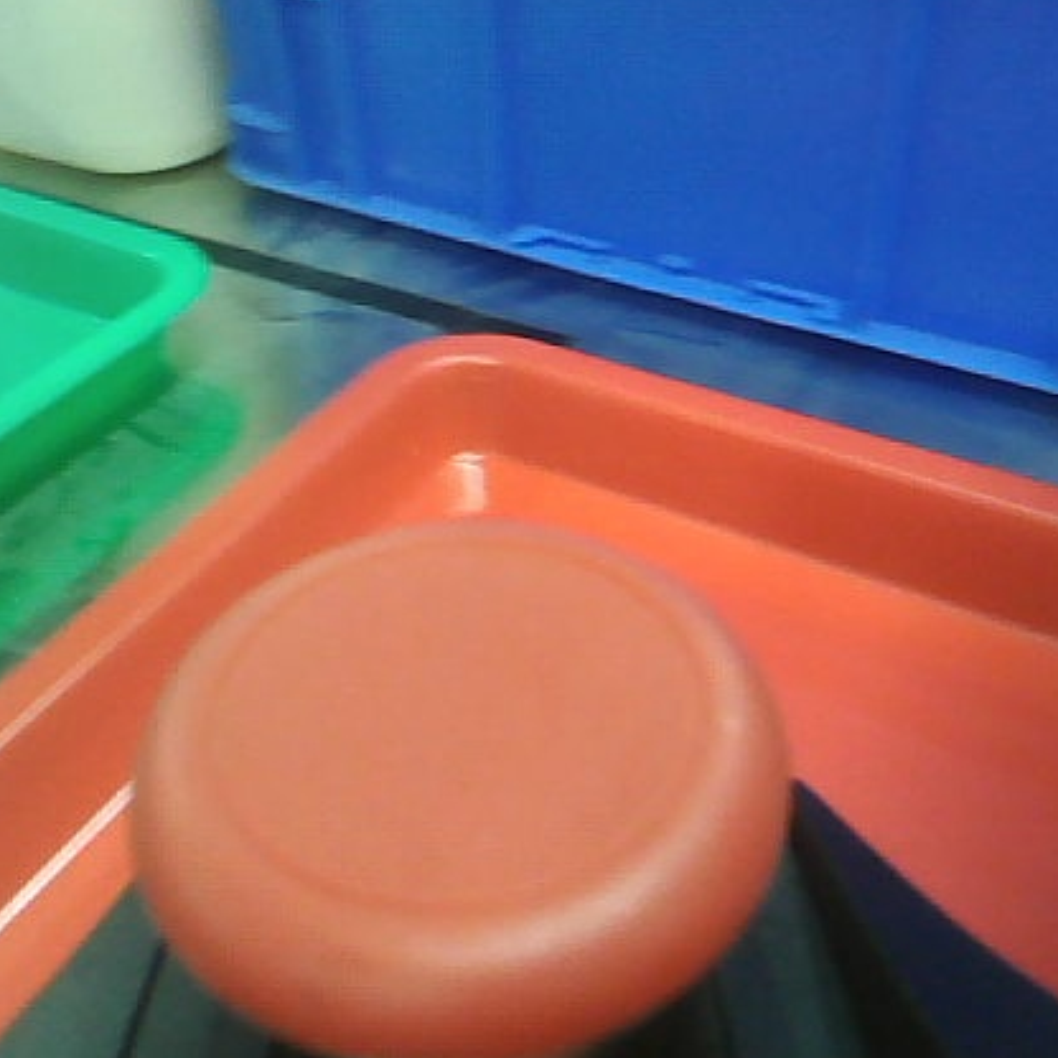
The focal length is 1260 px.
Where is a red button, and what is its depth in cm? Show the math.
Position in the image: (466, 792)
Endpoints: (138, 792), (787, 792)
Size in pixels = 787 − 138 = 649 px
Actual size ≈ 4.0 cm
Depth = focal length × actual size / size in pixels = 1260 × 4.0 / 649 = 7.8 cm
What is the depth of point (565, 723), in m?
0.080
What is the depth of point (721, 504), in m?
0.343
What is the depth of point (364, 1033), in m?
0.068
